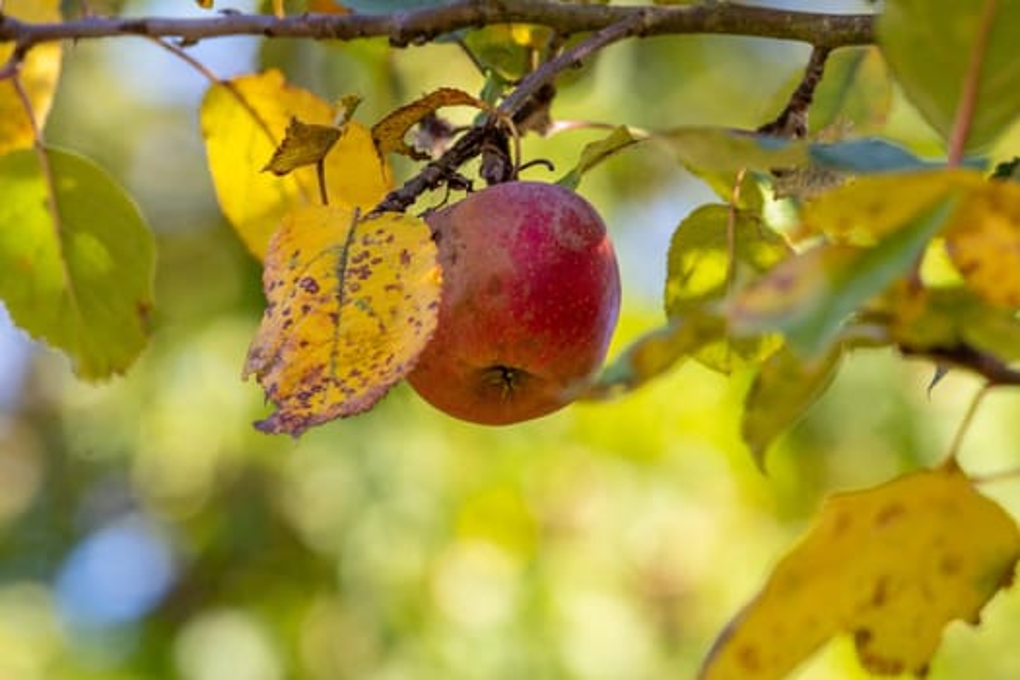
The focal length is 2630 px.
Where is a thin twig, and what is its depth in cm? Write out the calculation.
Location: (964, 428)
Edges: (947, 467), (986, 383)
Span in the image = √((986 − 947)² + (467 − 383)²) = 93 px
Real span ≈ 2.4 cm
Distance from the camera = focal length × real span ÷ span in the image = 2630 × 2.4 ÷ 93 = 67.9 cm
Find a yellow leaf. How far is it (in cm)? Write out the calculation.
Location: (340, 313)
Edges: (282, 432), (389, 214)
Span in the image = √((389 − 282)² + (432 − 214)²) = 243 px
Real span ≈ 6.6 cm
Distance from the camera = focal length × real span ÷ span in the image = 2630 × 6.6 ÷ 243 = 71.4 cm
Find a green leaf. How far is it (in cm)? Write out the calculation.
Location: (830, 284)
Edges: (735, 331), (954, 204)
Span in the image = √((954 − 735)² + (331 − 204)²) = 253 px
Real span ≈ 5.7 cm
Distance from the camera = focal length × real span ÷ span in the image = 2630 × 5.7 ÷ 253 = 59.3 cm
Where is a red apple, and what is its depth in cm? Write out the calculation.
Location: (517, 304)
Edges: (484, 422), (552, 185)
Span in the image = √((552 − 484)² + (422 − 185)²) = 247 px
Real span ≈ 7.4 cm
Distance from the camera = focal length × real span ÷ span in the image = 2630 × 7.4 ÷ 247 = 78.8 cm
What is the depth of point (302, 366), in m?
0.712
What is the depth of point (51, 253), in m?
0.967
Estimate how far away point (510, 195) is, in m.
0.786
